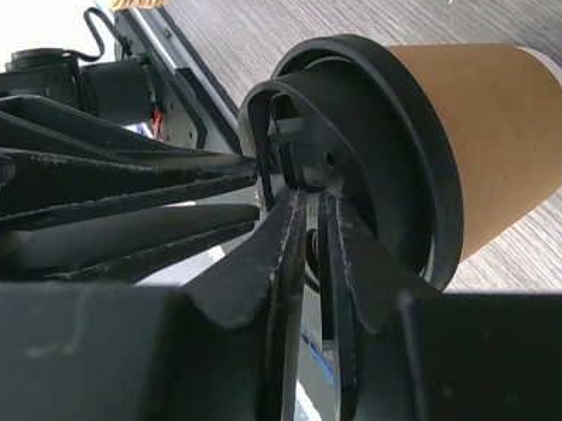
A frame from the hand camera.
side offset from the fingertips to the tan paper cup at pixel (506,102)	right: 2.1 inches
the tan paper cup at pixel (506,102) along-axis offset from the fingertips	1.1 inches
